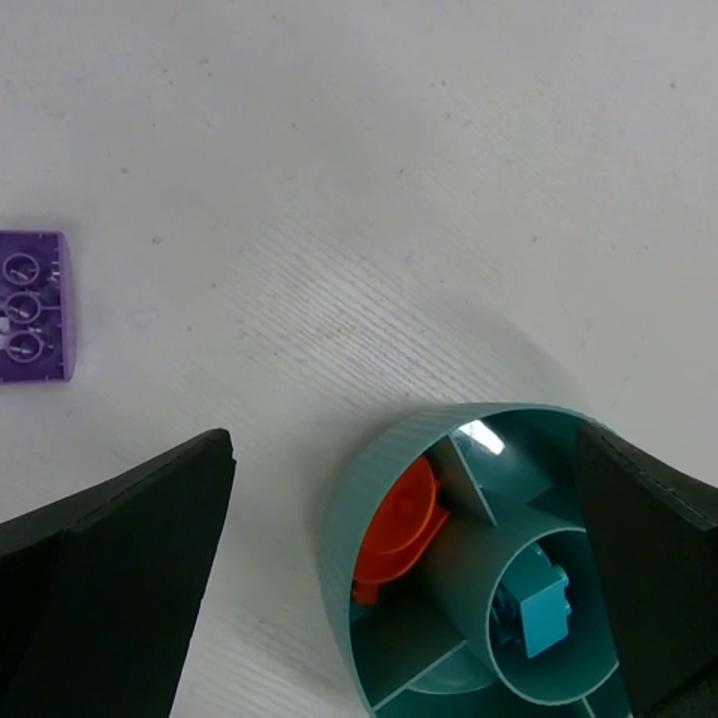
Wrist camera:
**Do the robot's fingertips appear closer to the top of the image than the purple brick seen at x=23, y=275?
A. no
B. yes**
A. no

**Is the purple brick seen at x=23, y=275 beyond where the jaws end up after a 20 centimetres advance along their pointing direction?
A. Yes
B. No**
B. No

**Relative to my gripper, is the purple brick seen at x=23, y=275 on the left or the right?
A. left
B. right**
A. left

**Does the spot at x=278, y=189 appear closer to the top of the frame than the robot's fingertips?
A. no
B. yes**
B. yes

